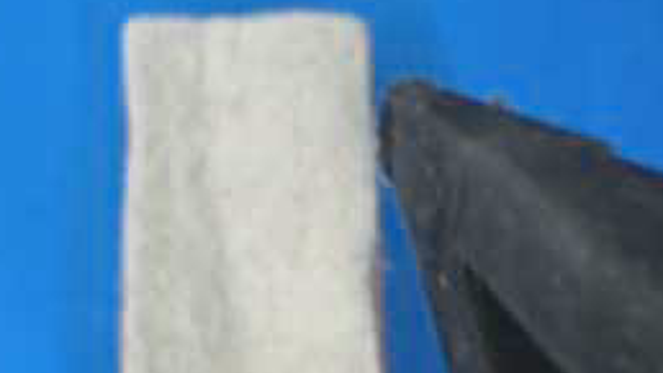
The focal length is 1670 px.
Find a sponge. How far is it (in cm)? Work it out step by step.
Pixel: (253, 268)
Edges: (122, 264), (379, 264)
Apparent size = 379 − 122 = 257 px
Physical size ≈ 5.3 cm
Depth = focal length × physical size ÷ apparent size = 1670 × 5.3 ÷ 257 = 34.4 cm
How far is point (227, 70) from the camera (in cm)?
36.9
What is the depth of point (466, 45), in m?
0.393
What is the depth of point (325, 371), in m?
0.335
